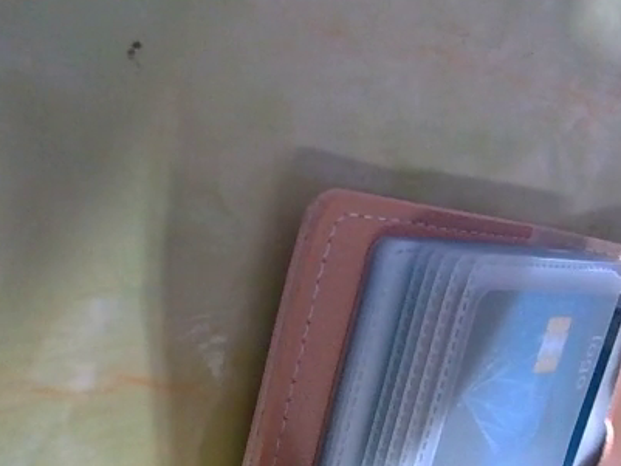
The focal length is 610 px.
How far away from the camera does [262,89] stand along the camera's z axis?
77mm

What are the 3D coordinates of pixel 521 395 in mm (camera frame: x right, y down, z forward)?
(37, 29, 106)

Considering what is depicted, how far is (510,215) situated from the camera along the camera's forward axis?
0.121 metres

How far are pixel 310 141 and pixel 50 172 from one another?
0.035m

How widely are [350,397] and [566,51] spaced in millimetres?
79

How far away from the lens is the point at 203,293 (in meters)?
0.078

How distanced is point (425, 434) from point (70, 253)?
6.0 centimetres

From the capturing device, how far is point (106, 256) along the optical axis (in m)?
0.068

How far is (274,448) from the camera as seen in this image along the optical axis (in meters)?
0.084

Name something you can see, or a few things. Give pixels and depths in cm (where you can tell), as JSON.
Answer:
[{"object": "clear sleeves", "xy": [397, 381]}, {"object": "blue credit card", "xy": [528, 397], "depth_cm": 10.8}]

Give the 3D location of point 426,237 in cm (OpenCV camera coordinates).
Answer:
(1.7, 0.1, 9.2)

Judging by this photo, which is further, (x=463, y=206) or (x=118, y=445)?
(x=463, y=206)

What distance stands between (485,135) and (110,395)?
76mm

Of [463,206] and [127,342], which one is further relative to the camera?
[463,206]

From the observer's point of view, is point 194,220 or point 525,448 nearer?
point 194,220

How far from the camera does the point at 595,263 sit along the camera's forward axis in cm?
11.3

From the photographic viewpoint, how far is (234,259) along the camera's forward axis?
80 mm

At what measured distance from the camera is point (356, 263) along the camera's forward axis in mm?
84
